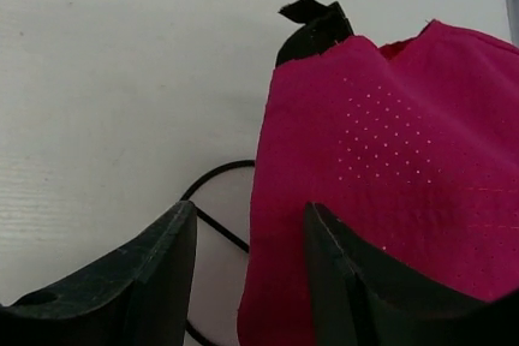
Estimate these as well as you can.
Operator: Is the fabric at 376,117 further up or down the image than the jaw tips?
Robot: up
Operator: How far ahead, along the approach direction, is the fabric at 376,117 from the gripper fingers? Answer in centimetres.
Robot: 2.6 centimetres
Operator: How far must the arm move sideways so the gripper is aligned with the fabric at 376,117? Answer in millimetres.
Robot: 45 millimetres right
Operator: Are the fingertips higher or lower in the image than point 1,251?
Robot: higher
